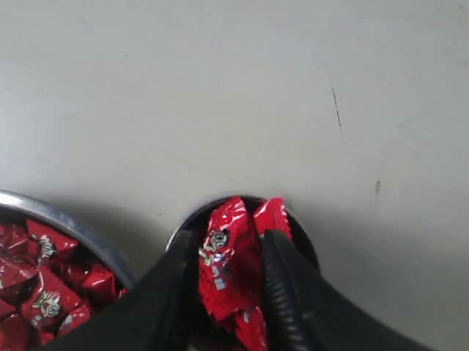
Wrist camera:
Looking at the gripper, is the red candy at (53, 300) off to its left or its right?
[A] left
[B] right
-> A
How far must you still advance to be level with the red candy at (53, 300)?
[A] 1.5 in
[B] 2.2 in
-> B
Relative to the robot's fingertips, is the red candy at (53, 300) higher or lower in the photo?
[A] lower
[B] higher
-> A
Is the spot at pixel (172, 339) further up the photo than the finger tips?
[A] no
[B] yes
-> A
